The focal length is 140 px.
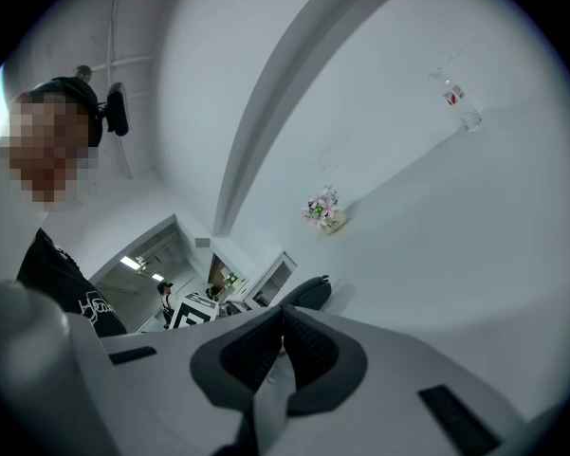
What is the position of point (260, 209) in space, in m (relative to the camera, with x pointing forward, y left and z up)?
(1.141, 0.199, 0.153)

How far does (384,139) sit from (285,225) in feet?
2.685

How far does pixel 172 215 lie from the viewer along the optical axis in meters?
1.625

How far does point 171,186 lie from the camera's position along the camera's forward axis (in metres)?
1.664

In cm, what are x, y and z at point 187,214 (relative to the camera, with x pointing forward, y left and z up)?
(171.0, 131.0, 18.5)

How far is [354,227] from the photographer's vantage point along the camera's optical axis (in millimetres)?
488

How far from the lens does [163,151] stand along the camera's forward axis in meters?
1.268

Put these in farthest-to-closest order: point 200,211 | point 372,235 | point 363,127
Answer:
point 200,211
point 363,127
point 372,235

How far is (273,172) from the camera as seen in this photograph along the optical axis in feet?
2.865

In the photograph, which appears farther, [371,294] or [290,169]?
[290,169]

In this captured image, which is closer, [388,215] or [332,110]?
[388,215]

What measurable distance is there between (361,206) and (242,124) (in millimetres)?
712

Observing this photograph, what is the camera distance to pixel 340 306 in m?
0.242

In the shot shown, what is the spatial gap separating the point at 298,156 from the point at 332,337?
0.809 metres

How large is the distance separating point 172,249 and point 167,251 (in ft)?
0.558

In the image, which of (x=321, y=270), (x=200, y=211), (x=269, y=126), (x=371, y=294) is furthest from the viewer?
(x=200, y=211)

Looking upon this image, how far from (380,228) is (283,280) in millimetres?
1269

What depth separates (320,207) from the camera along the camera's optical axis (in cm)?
56.0

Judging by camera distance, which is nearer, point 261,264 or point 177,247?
point 261,264

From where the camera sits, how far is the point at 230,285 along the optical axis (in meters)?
1.273

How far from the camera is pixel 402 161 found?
47.4 cm

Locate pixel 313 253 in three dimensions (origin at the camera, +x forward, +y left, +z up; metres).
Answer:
(0.624, -0.127, -0.114)

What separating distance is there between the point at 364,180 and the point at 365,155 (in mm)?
117
